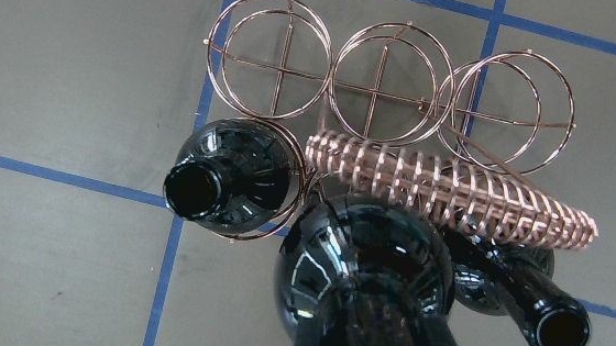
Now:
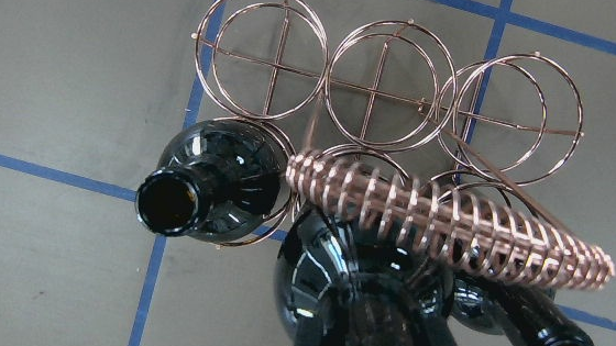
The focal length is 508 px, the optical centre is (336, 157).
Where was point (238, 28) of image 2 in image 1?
[245, 34]
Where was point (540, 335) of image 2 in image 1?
[537, 306]
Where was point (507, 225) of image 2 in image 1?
[501, 193]
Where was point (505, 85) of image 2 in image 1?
[500, 82]
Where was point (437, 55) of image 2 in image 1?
[435, 55]
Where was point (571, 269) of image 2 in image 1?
[558, 231]
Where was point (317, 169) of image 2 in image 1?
[332, 147]
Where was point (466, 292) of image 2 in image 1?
[469, 276]
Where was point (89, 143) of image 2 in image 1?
[104, 148]
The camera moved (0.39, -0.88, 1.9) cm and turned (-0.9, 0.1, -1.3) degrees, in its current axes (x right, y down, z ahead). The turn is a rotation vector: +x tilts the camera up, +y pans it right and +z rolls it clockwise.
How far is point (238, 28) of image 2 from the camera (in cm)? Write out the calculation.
Match in image 1: (245, 34)
Lens distortion: small
With the camera's turn undone = (245, 34) rotated by (0.9, -0.1, 1.3) degrees = (247, 23)
Disparity in x = 247 − 238 = 9 px, too small to triangulate
Estimated depth ≈ 43.7 cm
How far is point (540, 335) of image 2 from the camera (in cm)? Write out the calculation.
Match in image 1: (537, 306)
Lens distortion: small
With the camera's turn undone = (537, 306) rotated by (0.9, -0.1, 1.3) degrees = (532, 302)
Disparity in y = 302 − 335 = -33 px
Pixels from centre = 302 − 157 = 145 px
Depth = (focal length × move down − pixels from centre × move ahead) / disparity = (508 × (-0.88) − 145 × 1.9) / (-33) = (-447.04 − 275.5) / (-33) = -722.54 / (-33) = 21.9 cm
